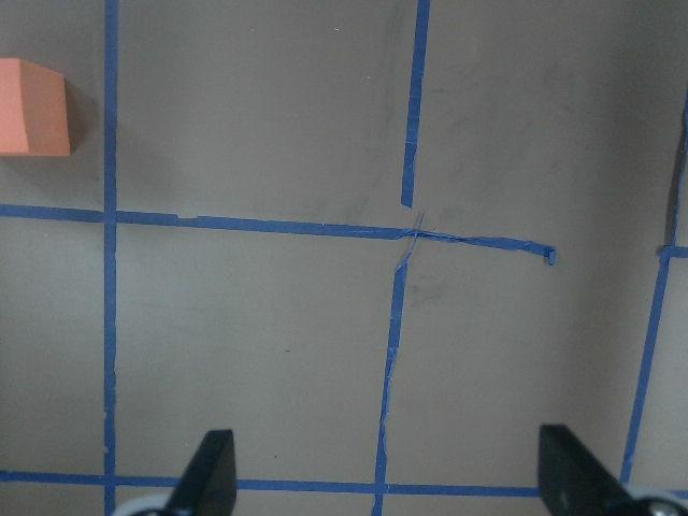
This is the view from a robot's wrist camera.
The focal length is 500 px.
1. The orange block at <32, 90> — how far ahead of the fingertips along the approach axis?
0.21 meters
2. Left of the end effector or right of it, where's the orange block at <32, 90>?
Left
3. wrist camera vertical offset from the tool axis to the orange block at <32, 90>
0.16 meters up
